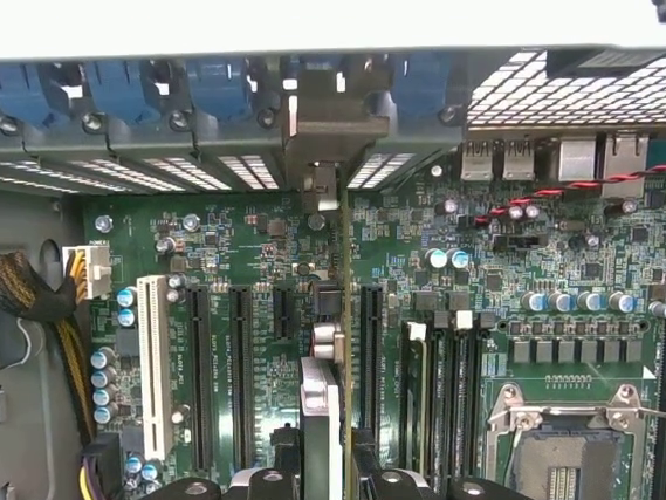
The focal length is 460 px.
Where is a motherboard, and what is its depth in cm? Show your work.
Position in the image: (508, 334)
Edges: (91, 319), (661, 362)
Size in pixels = sqrt((661 - 91)^2 + (362 - 319)^2) = 572 px
Physical size: about 27.8 cm
Depth = focal length * physical size / size in pixels = 460 * 27.8 / 572 = 22.4 cm
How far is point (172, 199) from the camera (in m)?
0.22
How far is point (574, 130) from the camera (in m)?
0.18
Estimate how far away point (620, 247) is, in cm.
21.5
